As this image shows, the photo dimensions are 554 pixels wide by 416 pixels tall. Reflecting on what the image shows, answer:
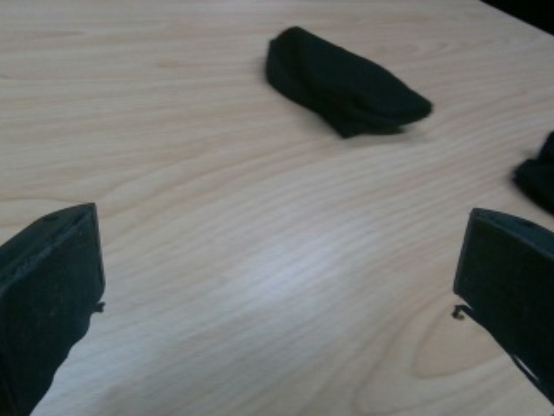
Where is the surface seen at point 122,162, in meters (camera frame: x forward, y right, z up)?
(0.175, -0.074, 0.022)

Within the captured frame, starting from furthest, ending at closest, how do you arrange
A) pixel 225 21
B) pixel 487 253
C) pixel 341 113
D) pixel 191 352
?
pixel 225 21 > pixel 341 113 > pixel 191 352 > pixel 487 253

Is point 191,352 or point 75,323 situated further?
point 191,352

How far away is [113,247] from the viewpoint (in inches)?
5.56

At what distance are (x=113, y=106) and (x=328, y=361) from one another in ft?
0.56

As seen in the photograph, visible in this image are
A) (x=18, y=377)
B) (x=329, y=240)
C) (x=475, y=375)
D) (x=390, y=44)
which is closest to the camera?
(x=18, y=377)

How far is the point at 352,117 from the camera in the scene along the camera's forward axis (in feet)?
0.73

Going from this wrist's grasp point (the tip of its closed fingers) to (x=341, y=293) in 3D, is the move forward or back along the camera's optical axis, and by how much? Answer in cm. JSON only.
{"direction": "forward", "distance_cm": 3.9}

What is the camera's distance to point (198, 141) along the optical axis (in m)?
0.20

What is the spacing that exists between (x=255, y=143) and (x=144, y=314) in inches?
4.54

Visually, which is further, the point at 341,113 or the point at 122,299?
the point at 341,113

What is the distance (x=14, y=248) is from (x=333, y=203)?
0.15 metres

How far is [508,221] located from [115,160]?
157mm

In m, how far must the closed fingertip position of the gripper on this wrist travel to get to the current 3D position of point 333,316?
0.05

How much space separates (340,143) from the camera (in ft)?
0.75

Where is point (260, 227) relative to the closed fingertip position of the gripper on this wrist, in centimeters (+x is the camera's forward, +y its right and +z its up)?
(5.3, -0.7, -0.1)

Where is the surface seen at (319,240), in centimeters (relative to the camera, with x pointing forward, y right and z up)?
(17.1, 1.9, -1.4)

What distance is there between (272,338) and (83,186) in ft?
0.34

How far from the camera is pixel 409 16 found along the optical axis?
446mm

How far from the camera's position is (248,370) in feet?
0.40

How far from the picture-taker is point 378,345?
141 mm

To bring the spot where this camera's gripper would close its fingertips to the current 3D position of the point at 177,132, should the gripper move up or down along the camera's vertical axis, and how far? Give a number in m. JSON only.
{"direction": "up", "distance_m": 0.048}

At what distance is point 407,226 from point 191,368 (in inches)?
4.89

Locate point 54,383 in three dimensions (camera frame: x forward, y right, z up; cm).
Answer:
(10.5, -6.5, -5.2)

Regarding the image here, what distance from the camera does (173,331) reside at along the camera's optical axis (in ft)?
0.41

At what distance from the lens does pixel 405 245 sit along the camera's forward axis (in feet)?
0.60
